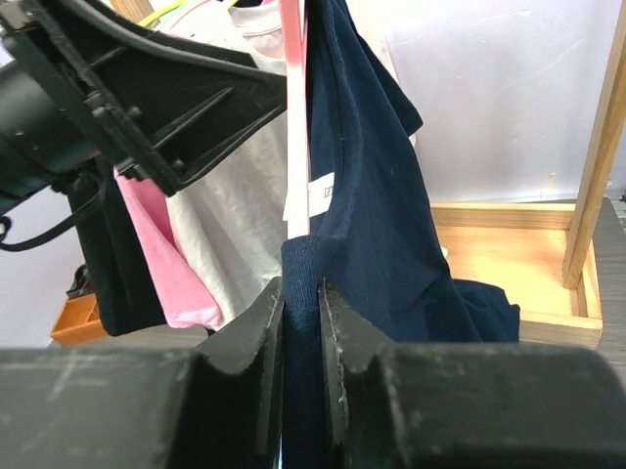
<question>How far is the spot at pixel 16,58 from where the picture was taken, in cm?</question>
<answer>Around 16.1 centimeters.</answer>
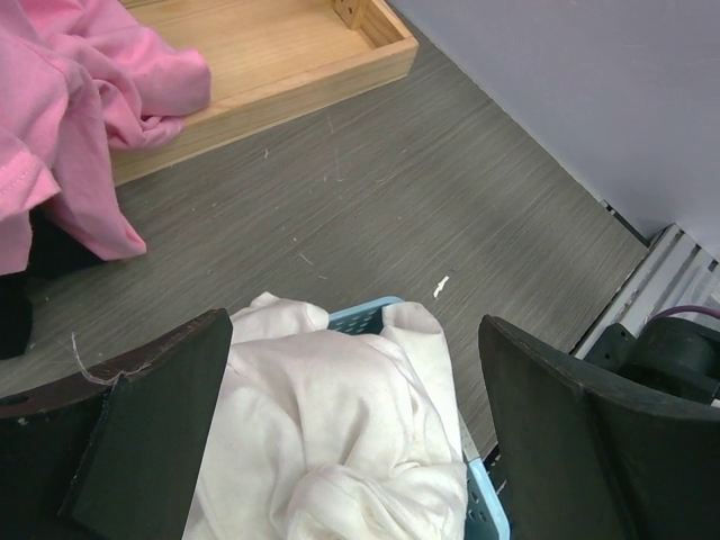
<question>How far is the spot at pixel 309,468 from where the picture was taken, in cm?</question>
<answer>Around 23.8 centimeters.</answer>
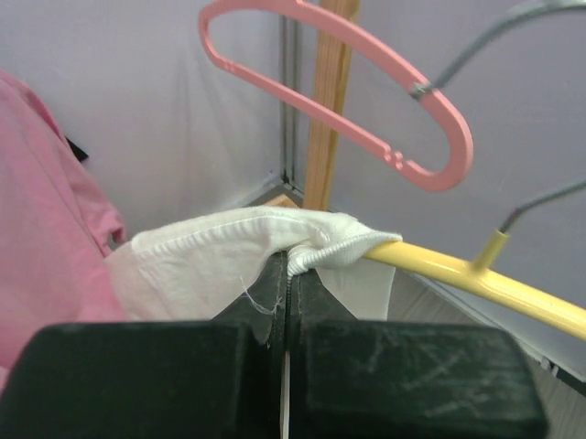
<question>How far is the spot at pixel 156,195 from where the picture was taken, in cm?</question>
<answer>Around 65.5 centimeters.</answer>
